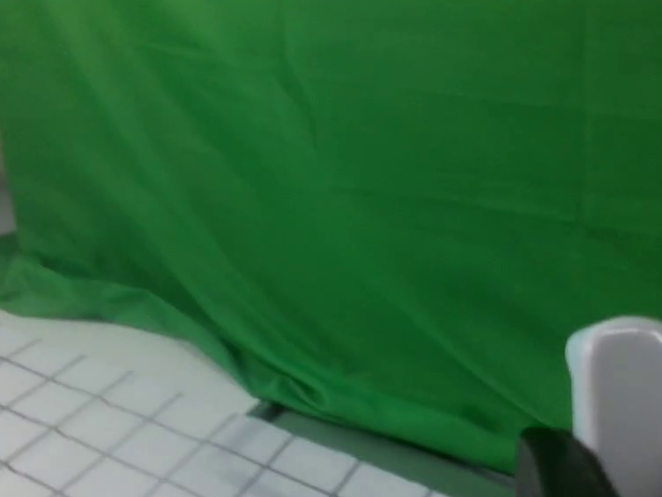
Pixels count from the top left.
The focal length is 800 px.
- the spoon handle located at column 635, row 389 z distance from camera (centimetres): 11
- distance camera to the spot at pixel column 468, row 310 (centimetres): 47
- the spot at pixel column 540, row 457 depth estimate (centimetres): 10
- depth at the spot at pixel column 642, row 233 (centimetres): 41
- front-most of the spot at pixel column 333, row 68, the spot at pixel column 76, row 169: spot at pixel column 333, row 68
